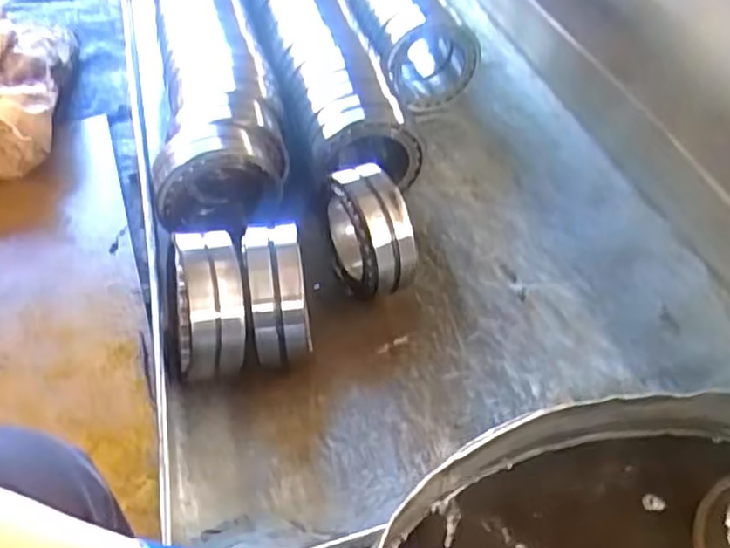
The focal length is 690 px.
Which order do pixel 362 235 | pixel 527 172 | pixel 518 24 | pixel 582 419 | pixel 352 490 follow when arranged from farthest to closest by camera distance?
pixel 518 24, pixel 527 172, pixel 362 235, pixel 352 490, pixel 582 419

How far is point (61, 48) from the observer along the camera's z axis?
1365mm

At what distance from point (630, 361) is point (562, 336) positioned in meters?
0.082

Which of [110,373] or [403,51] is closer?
[110,373]

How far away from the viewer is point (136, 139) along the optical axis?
1.232 meters

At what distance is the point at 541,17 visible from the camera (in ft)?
3.872

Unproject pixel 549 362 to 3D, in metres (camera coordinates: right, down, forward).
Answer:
(0.217, 0.104, 0.811)

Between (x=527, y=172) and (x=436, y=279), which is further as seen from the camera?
(x=527, y=172)

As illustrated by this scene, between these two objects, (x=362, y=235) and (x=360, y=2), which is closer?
(x=362, y=235)

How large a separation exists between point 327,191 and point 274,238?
0.330 ft

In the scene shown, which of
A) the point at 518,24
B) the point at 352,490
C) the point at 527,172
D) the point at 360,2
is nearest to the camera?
the point at 352,490

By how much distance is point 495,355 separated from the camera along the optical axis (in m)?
0.822

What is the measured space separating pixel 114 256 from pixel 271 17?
45.4 cm

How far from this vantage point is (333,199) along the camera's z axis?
32.41 inches

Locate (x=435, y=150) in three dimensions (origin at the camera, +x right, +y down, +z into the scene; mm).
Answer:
(111, -194, 1081)

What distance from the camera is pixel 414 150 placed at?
928 millimetres

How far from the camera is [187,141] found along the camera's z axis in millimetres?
873

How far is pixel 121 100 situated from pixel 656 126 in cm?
100.8

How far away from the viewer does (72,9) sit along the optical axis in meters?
1.614

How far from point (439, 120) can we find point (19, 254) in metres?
0.704

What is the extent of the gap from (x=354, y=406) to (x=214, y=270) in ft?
0.727

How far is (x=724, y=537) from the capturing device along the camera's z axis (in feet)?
1.647

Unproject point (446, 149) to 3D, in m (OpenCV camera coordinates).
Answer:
(0.128, -0.196, 1.086)
